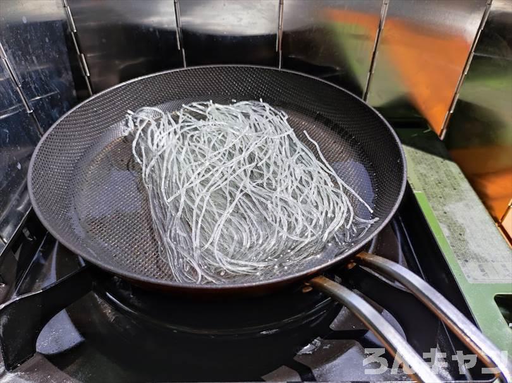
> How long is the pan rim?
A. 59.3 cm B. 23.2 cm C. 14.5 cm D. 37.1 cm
B
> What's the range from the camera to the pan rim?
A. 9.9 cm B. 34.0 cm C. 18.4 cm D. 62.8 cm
B
